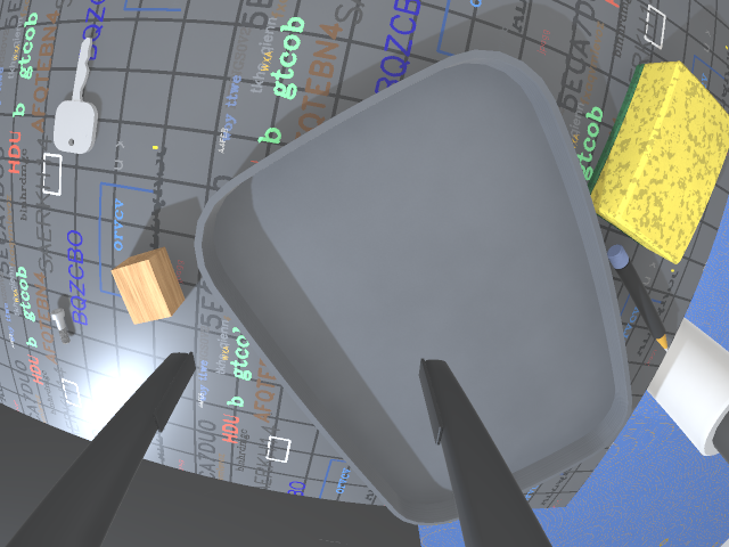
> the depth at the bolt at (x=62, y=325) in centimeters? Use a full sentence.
Seen from the camera, the bolt at (x=62, y=325) lies at a depth of 19.7 centimetres.
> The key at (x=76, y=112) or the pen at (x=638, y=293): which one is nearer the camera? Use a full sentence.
Comparing the key at (x=76, y=112) and the pen at (x=638, y=293), the smaller distance from the camera belongs to the key.
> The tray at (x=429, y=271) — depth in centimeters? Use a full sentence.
The camera is separated from the tray at (x=429, y=271) by 19.8 centimetres.
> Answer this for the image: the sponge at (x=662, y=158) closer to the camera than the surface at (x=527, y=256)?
yes
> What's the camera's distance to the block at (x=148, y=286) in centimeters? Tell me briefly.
The block at (x=148, y=286) is at a depth of 17.6 centimetres.
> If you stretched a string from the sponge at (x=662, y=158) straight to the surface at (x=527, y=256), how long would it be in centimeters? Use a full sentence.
The distance from the sponge at (x=662, y=158) to the surface at (x=527, y=256) is 8.6 centimetres.
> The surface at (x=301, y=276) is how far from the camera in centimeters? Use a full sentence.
Seen from the camera, the surface at (x=301, y=276) lies at a depth of 19.6 centimetres.
